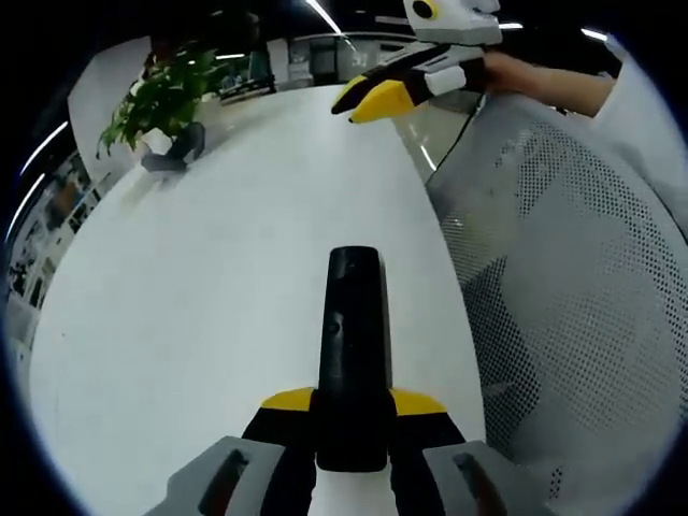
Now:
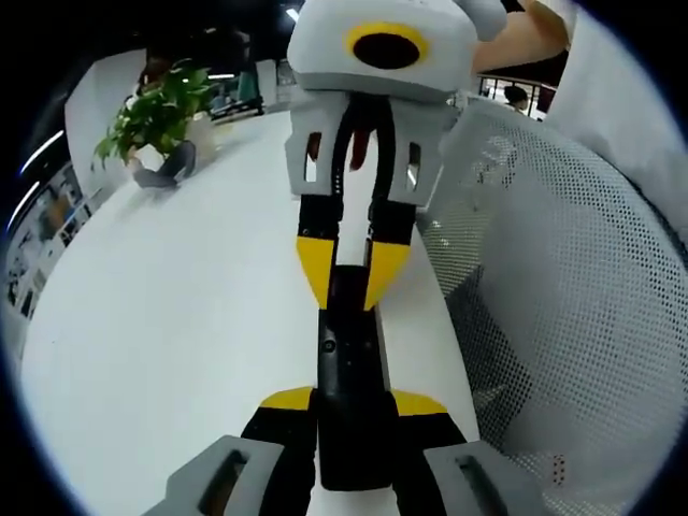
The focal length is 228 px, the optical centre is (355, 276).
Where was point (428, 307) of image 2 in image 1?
[444, 301]
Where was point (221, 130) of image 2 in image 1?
[232, 110]
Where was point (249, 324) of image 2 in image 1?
[260, 313]
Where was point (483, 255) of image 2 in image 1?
[504, 246]
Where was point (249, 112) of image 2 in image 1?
[261, 90]
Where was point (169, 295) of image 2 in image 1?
[178, 282]
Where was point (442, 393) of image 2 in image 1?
[453, 392]
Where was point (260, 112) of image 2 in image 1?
[272, 90]
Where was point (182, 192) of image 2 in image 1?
[191, 175]
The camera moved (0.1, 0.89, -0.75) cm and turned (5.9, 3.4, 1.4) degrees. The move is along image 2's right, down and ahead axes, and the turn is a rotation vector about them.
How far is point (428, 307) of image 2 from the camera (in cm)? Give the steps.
In image 1: (444, 301)
Lens distortion: small
Without the rotation = (444, 301) rotated by (-5.9, -3.4, -1.4) degrees = (431, 322)
Disparity in y = 322 - 307 = 15 px
Pixels from centre = 322 - 276 = 46 px
Depth = (focal length · move down - pixels from centre · move ahead) / disparity = (228 · 0.89 - 46 · (-0.75)) / 15 = (202.92 - (-34.5)) / 15 = 237.42 / 15 = 15.8 cm
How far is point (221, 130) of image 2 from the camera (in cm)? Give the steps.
In image 1: (232, 110)
Lens distortion: too large to triangulate
Estimated depth ≈ 51.2 cm
